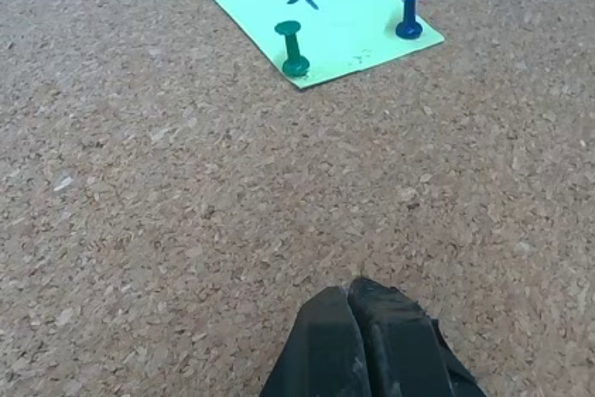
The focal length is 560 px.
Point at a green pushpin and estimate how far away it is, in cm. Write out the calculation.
Pixel: (294, 68)
Edges: (288, 22), (297, 77)
Apparent span = sqrt((297 - 288)**2 + (77 - 22)**2) = 56 px
True span ~ 1.4 cm
Distance = focal length * true span / apparent span = 560 * 1.4 / 56 = 14.0 cm
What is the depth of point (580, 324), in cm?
10.5
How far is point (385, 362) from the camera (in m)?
0.068
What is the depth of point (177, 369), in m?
0.100
